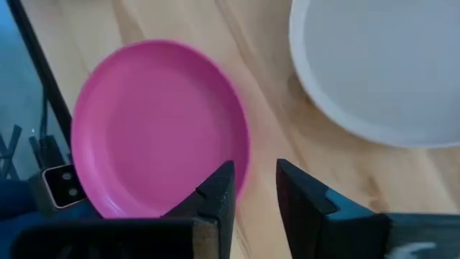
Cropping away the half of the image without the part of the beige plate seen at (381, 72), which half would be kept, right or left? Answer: right
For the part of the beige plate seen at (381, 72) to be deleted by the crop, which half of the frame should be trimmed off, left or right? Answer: right
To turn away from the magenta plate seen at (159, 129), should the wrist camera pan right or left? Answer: right
